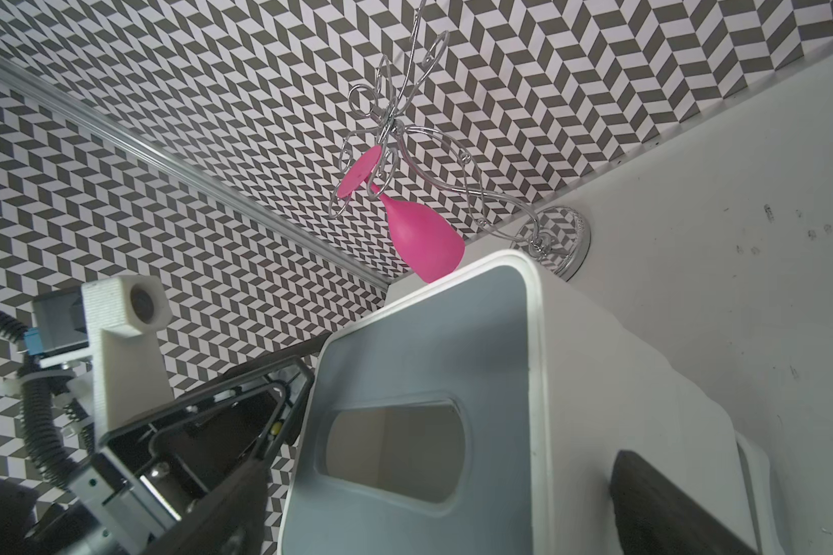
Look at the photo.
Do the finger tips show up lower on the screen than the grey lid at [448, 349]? yep
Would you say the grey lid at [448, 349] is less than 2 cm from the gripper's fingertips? nope
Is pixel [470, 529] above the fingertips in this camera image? nope
